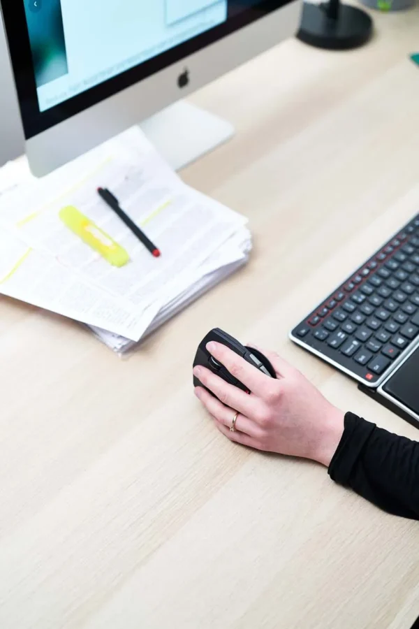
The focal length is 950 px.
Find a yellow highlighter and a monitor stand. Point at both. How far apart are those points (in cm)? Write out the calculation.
Yellow highlighter: at (93, 236), depth ~ 128.5 cm
Monitor stand: at (186, 133), depth ~ 151.5 cm
Gap across the image ~ 22.0 cm
Depth gap = 151.5 - 128.5 = 23.0 cm
Total distance = sqrt(gap across the image**2 + depth gap**2) = sqrt(22.0**2 + 23.0**2) = 31.8 cm
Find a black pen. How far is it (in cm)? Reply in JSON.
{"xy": [128, 221], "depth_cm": 131.4}
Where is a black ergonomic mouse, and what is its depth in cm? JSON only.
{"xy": [236, 348], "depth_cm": 112.6}
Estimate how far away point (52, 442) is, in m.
1.109
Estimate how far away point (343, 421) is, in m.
1.103
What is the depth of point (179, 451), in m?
1.109
